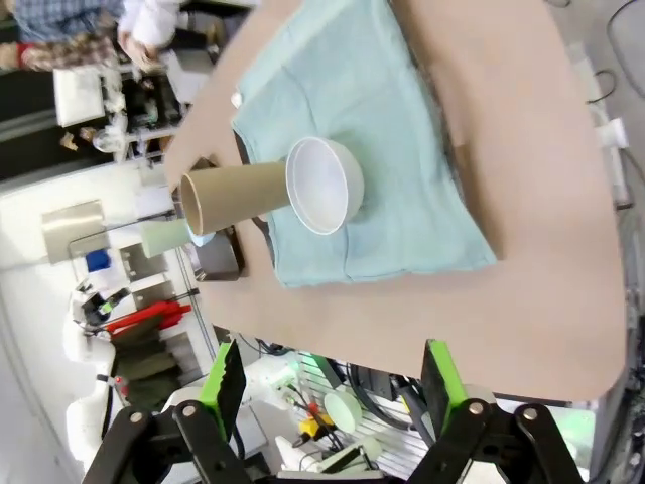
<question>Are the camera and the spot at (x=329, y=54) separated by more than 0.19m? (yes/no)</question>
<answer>Yes</answer>
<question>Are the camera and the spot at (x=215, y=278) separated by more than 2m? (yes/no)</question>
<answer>No</answer>
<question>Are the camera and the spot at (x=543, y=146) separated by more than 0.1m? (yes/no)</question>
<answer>Yes</answer>
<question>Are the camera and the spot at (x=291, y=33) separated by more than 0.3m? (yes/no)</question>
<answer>Yes</answer>
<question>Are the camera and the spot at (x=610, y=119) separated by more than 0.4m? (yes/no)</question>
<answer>Yes</answer>
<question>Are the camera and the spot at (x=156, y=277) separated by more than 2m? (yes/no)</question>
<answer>Yes</answer>
